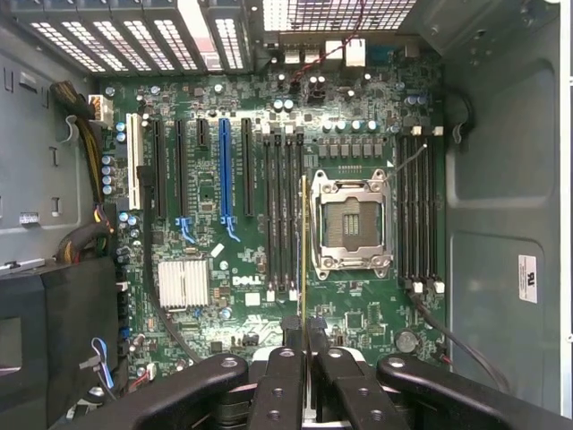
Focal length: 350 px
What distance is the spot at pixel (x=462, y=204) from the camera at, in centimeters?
approximately 31.4 centimeters
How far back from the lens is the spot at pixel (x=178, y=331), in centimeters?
approximately 33.3 centimeters
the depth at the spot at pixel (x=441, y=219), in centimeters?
approximately 33.7 centimeters
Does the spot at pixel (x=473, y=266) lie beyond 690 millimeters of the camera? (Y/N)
N
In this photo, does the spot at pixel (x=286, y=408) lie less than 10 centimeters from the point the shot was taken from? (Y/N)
Y
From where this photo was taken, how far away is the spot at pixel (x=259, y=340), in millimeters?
approximately 336 millimeters
